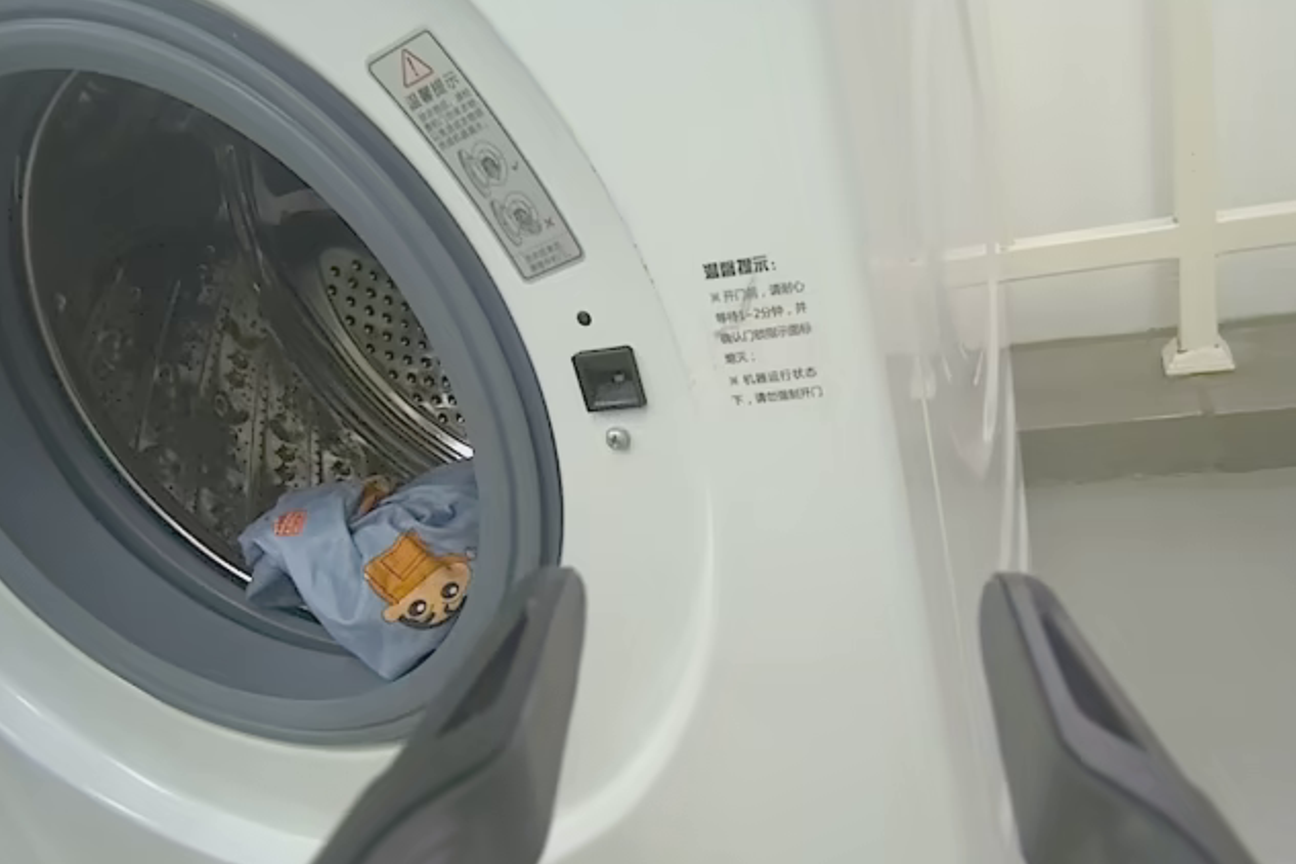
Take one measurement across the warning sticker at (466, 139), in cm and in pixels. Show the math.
Real size ≈ 8.2 cm
Edges: (397, 46), (561, 267)
Size in the image = √((561 − 397)² + (267 − 46)²) = 275 px
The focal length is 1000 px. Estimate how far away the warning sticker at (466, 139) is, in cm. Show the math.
Distance = focal length × real size ÷ size in the image = 1000 × 8.2 ÷ 275 = 29.8 cm
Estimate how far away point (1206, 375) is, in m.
1.05
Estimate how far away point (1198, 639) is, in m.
0.83
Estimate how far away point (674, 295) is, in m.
0.30
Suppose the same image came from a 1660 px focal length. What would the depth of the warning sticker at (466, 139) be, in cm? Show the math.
Distance = focal length × real size ÷ size in the image = 1660 × 8.2 ÷ 275 = 49.5 cm
